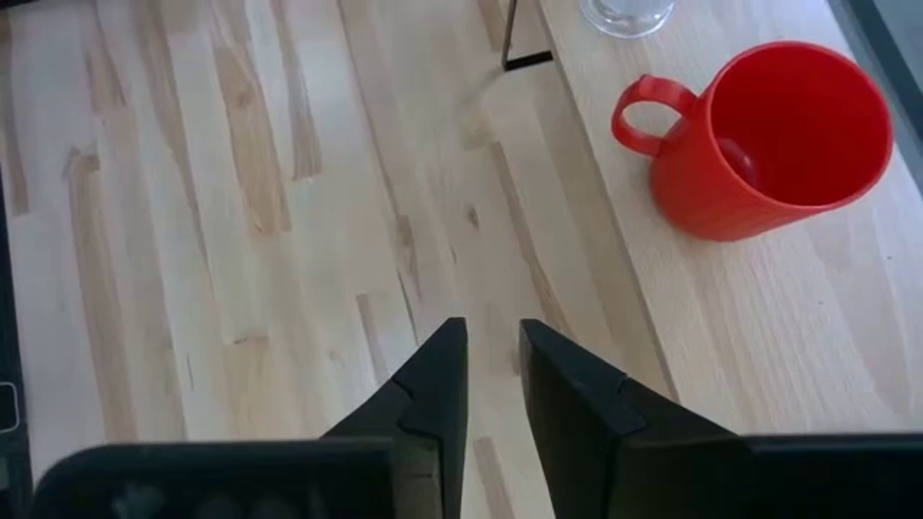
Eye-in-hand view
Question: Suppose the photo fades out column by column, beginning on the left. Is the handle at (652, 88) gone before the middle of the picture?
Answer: No.

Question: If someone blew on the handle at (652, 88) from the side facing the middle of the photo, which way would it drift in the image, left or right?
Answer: Right.

